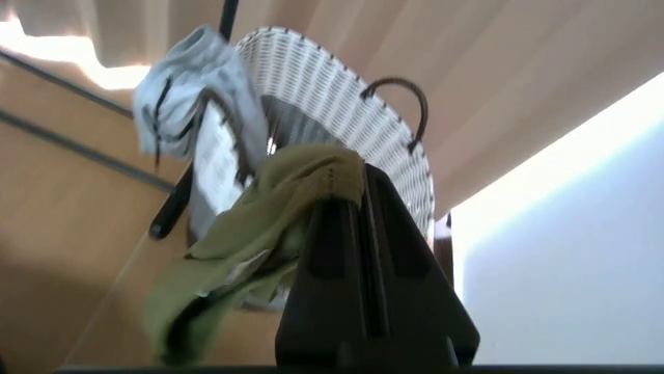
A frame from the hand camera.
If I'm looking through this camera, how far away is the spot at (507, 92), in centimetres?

approximately 78 cm

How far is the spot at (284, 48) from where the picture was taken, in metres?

approximately 0.64 m

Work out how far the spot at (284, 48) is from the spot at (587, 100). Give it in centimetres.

approximately 67 cm

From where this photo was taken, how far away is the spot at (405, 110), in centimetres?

approximately 92 cm

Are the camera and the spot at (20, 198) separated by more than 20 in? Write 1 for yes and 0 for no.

1

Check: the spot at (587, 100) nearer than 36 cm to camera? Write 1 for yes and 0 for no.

0

